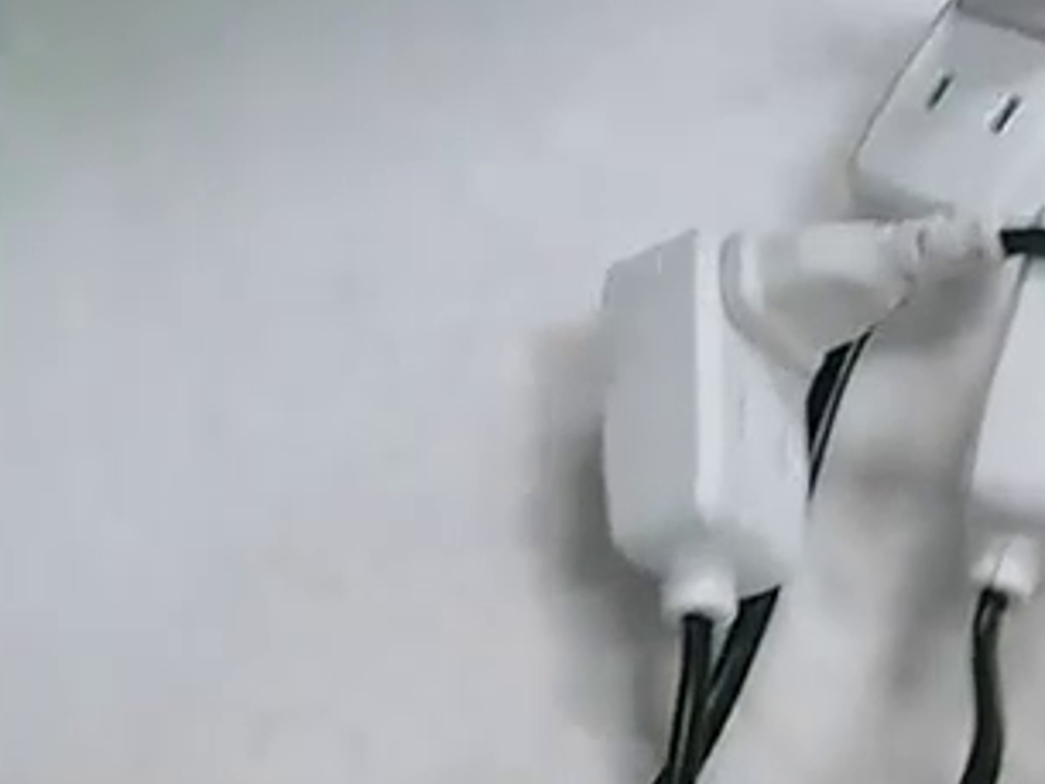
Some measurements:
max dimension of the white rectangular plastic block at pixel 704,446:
4.8 cm
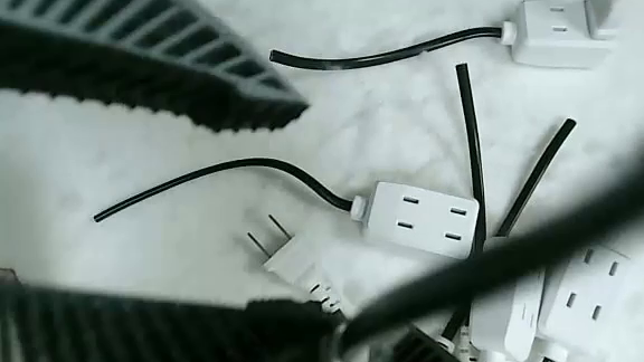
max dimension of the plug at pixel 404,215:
5.8 cm
